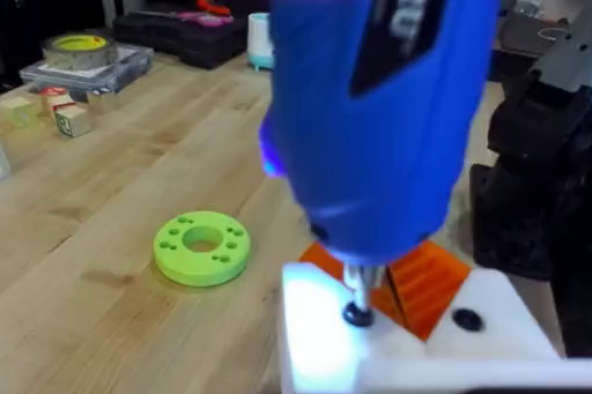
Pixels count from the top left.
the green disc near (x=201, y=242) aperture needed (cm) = 8
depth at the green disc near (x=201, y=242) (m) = 0.40
